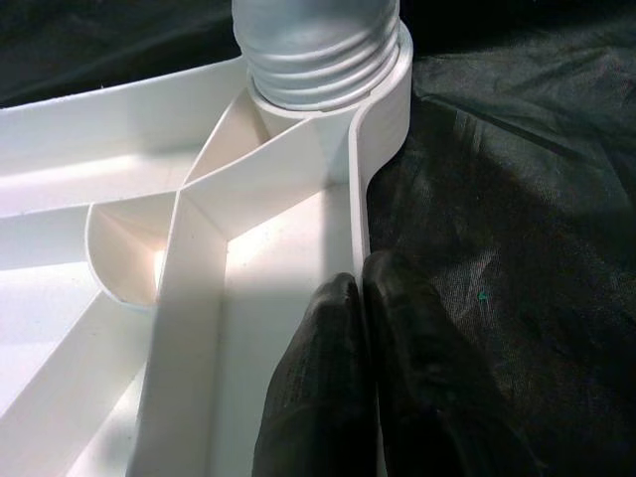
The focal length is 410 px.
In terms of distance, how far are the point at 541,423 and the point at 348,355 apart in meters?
0.079

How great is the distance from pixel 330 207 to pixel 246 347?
6.0cm

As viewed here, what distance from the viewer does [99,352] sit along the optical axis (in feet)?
0.429

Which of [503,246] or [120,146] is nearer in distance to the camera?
[503,246]

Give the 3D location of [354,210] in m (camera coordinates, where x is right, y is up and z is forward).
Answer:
(0.009, 0.007, 0.107)

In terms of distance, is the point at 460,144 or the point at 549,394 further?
the point at 460,144

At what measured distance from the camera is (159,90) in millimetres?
181

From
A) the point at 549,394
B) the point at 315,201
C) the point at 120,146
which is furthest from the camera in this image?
the point at 120,146

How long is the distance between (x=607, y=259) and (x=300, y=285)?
3.99 inches

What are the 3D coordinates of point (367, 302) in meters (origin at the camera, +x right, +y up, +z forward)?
(0.009, -0.013, 0.080)

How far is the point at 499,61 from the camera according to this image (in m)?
0.191

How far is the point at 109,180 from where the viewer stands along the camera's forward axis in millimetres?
227

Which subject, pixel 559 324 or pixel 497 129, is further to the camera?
pixel 497 129

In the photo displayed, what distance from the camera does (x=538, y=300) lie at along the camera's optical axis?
12.8 cm

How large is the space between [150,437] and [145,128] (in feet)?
0.486

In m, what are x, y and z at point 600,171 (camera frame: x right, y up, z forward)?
(0.103, 0.025, 0.148)

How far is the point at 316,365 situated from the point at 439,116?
0.149 metres

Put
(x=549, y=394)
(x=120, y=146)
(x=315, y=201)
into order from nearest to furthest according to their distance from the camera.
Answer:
(x=549, y=394) → (x=315, y=201) → (x=120, y=146)

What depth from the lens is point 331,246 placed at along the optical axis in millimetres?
148

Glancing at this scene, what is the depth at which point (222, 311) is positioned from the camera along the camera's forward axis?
153mm

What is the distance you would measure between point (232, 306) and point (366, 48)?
10.0cm

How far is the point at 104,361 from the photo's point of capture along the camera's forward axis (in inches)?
5.20

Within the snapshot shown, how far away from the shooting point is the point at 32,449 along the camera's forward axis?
0.119m
